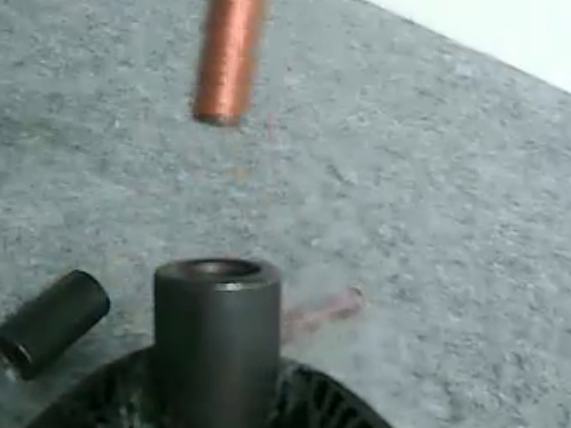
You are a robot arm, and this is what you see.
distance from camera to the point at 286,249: 29cm
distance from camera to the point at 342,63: 41cm
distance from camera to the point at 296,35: 42cm
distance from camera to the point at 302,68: 40cm
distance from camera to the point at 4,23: 36cm
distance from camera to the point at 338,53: 42cm
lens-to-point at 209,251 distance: 28cm
